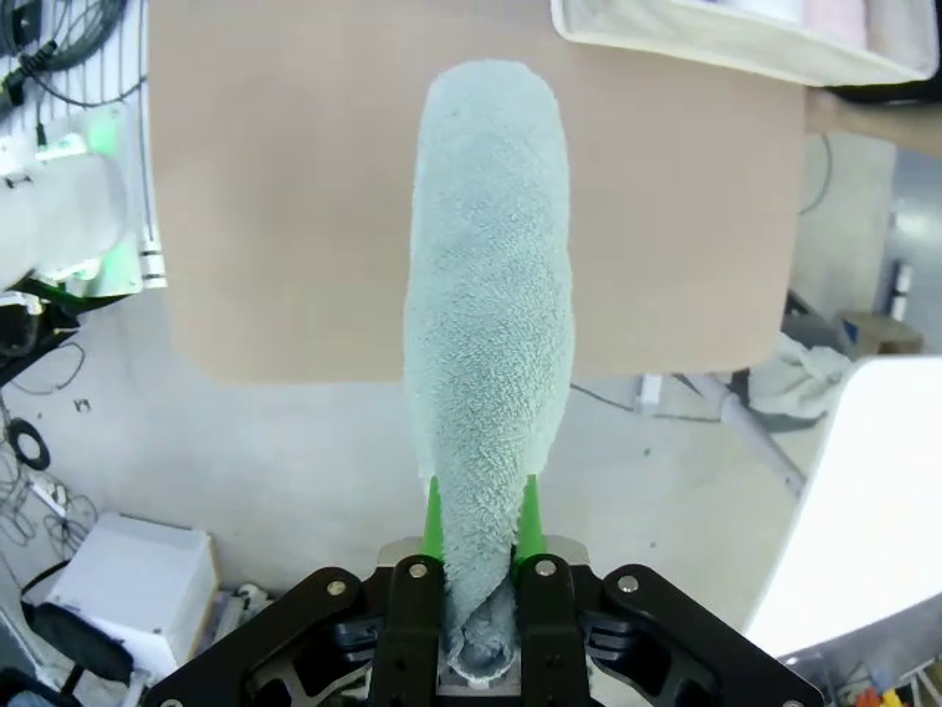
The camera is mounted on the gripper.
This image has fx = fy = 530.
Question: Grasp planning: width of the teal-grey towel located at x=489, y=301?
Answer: Approximately 4.6 cm.

